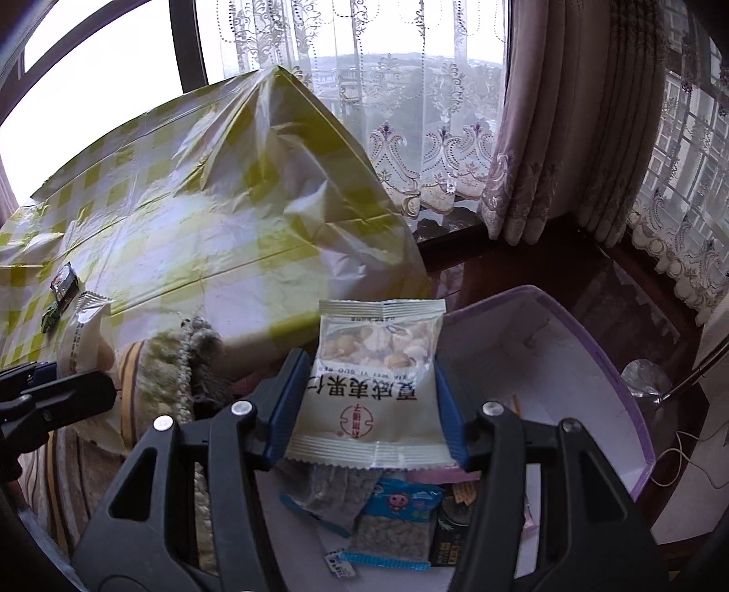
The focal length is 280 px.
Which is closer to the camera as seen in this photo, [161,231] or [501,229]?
[161,231]

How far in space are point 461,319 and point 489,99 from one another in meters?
1.000

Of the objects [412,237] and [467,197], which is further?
[467,197]

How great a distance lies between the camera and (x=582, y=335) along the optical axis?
211 millimetres

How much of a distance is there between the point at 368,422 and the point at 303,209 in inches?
8.63

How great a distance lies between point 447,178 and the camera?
997mm

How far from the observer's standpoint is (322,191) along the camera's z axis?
0.254m

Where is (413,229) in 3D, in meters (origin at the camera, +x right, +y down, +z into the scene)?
(0.177, -0.217, 1.114)

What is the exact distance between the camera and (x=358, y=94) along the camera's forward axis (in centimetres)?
67.8

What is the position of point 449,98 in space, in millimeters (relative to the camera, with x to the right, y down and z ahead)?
(267, -611, 754)

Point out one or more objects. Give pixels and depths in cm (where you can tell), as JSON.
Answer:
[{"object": "lilac plastic bin", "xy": [606, 364]}, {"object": "checked-cloth table", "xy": [192, 219], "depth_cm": 31.3}, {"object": "white nut packet", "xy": [374, 378], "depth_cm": 10.4}]

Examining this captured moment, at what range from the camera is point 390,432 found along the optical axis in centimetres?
9.3

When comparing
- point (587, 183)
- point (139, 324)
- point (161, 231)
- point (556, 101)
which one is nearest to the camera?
point (139, 324)

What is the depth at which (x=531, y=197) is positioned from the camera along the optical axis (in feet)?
2.880

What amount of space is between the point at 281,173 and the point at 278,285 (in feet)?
0.432

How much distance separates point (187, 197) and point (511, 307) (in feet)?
1.515

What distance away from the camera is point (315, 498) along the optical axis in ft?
0.603

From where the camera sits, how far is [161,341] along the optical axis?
0.159 metres
